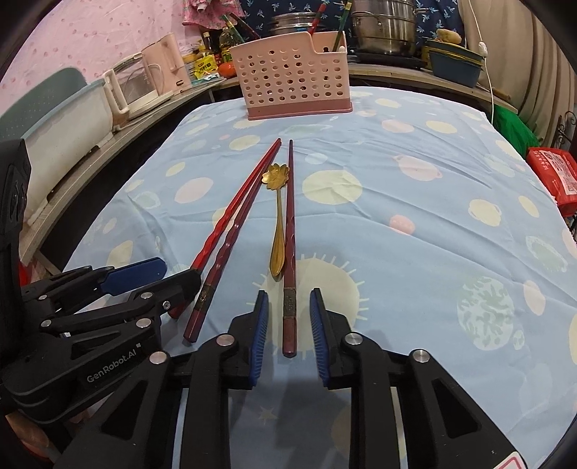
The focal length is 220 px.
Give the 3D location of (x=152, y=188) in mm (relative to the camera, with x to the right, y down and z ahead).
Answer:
(-190, -76, 261)

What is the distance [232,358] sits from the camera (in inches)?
2.78

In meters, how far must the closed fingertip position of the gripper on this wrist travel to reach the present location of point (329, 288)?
0.024

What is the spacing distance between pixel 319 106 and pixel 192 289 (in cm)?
32.7

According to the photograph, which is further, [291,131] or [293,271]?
[291,131]

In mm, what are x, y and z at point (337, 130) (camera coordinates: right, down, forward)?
(62, -147, 262)

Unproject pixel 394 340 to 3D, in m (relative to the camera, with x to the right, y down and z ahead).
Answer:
(0.056, 0.052, 0.102)

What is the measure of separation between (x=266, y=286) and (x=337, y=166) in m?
0.138

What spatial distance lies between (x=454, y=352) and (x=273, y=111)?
0.394 m

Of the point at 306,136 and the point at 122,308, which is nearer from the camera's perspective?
the point at 122,308

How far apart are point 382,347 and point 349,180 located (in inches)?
5.58

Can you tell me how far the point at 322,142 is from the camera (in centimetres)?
24.4

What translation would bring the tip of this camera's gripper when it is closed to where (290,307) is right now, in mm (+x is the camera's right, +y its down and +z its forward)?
(-1, 0, -6)

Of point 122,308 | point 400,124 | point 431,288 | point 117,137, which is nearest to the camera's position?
point 122,308

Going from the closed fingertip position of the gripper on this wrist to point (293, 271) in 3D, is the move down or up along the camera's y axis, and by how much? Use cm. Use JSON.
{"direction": "up", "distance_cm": 1.9}

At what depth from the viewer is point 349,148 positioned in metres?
0.227

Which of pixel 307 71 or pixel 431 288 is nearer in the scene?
pixel 431 288

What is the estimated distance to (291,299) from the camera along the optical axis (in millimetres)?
126

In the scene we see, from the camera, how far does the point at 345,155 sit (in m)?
0.219

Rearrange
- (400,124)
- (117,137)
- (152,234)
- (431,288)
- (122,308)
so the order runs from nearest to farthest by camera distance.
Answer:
(122,308) → (431,288) → (152,234) → (400,124) → (117,137)

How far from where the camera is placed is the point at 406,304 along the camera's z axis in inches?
4.46

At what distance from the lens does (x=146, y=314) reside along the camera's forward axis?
0.087 metres

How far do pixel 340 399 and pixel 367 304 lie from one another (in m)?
0.055

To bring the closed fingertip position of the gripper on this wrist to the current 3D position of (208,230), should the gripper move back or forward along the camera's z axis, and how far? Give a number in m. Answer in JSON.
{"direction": "forward", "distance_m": 0.052}

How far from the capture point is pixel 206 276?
150mm

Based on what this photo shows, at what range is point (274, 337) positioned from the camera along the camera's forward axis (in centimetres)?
11.6

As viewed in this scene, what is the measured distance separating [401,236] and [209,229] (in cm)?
15.2
